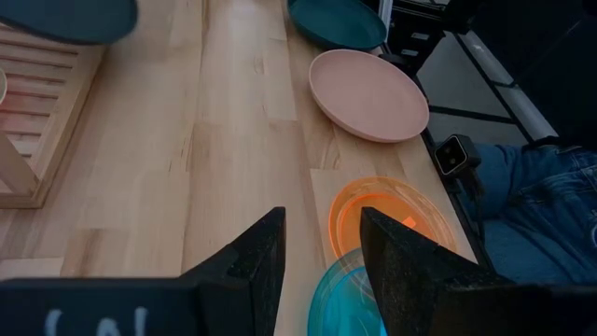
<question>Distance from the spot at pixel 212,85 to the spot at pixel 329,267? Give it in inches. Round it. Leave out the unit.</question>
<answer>11</answer>
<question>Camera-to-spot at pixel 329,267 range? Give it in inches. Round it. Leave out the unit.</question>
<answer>12</answer>
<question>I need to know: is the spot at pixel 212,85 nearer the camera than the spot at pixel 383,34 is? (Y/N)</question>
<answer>Y</answer>
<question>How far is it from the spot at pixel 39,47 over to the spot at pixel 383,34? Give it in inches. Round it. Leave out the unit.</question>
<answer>21</answer>
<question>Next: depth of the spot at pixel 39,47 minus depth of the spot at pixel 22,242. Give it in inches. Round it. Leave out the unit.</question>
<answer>4</answer>
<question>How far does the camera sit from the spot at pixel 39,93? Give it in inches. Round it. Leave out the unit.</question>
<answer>13</answer>
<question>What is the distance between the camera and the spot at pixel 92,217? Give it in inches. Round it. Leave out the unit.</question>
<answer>11</answer>
